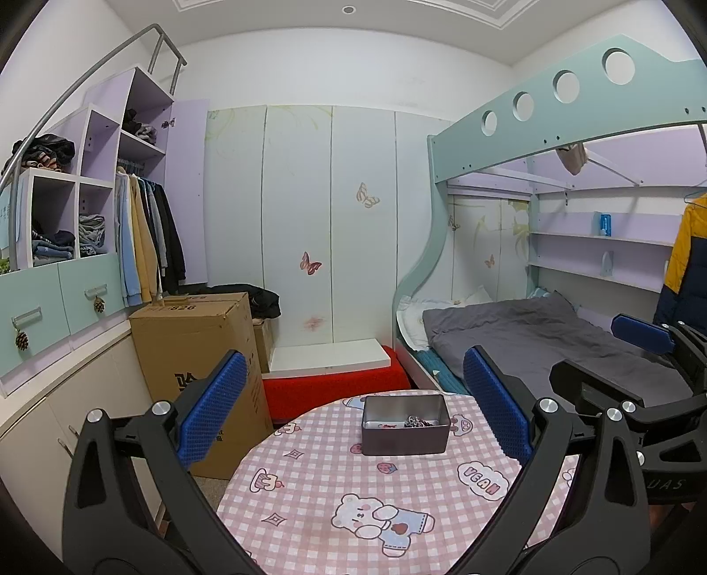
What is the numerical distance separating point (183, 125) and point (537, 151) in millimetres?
1756

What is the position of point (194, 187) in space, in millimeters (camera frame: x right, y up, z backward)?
(-899, 473, -1279)

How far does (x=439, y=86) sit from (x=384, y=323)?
166.5 cm

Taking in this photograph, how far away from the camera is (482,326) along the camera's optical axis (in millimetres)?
1348

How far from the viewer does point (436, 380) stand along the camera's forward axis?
1.109m

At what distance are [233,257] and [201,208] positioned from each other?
1.106ft

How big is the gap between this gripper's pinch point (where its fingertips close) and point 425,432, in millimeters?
331

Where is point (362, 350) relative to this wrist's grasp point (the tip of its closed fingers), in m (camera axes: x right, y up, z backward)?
(0.036, -0.403, -1.366)

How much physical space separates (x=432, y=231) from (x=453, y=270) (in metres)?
0.300

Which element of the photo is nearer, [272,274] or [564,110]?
[564,110]

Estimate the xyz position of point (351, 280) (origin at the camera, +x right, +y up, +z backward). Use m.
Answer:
(-0.024, -0.045, -1.592)

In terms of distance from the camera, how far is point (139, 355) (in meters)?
0.754

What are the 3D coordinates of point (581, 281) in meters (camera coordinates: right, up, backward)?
(1.492, -0.057, -1.351)

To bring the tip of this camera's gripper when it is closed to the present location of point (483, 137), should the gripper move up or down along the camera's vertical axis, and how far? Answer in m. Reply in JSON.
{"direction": "up", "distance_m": 0.635}

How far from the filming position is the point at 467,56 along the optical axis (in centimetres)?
152.8

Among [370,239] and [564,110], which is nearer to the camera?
[564,110]

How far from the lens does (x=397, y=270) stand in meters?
1.634

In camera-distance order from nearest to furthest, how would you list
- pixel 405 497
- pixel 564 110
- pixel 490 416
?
pixel 490 416 → pixel 405 497 → pixel 564 110

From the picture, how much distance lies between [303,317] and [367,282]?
428mm

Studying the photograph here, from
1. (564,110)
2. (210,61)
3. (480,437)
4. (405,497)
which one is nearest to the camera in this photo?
(405,497)

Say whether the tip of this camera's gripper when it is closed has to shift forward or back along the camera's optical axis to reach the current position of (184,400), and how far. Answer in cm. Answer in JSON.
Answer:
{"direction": "back", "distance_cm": 5.7}

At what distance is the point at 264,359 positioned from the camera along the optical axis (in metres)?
1.229

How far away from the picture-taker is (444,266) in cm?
168.1

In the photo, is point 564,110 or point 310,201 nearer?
point 564,110

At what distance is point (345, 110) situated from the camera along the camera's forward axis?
1440mm

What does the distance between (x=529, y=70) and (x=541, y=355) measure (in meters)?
2.169

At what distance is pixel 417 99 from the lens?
1.514 metres
